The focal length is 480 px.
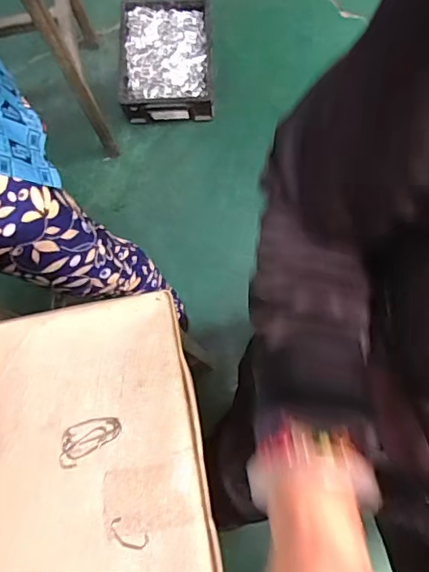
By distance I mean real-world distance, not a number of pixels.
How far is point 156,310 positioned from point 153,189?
922mm

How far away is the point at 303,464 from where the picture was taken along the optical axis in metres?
0.237

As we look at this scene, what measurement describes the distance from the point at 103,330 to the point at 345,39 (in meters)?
1.334

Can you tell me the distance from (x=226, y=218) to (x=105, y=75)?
55.8 centimetres

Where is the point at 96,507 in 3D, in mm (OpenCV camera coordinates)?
(-90, 169, 409)

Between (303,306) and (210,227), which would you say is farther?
(210,227)

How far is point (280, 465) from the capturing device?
9.66 inches

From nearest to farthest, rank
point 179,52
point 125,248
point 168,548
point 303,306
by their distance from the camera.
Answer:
point 303,306 → point 168,548 → point 125,248 → point 179,52

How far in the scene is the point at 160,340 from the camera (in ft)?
1.412

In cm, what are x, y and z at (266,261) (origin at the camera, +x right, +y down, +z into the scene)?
(3.2, -1.6, 29.7)

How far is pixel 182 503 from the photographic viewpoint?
0.404 metres

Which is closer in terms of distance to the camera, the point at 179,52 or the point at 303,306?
the point at 303,306

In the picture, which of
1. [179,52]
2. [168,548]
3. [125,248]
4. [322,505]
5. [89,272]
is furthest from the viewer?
[179,52]

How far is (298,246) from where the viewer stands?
0.284 metres

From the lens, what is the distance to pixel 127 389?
0.426 m

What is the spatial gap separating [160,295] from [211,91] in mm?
998

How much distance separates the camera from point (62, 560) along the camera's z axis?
15.89 inches

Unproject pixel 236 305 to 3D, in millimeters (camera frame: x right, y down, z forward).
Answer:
(57, 45, 1212)

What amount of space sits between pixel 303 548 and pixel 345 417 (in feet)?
0.193

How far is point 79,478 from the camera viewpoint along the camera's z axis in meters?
0.414

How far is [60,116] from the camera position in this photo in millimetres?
1460

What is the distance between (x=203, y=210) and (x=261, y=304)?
3.355 feet
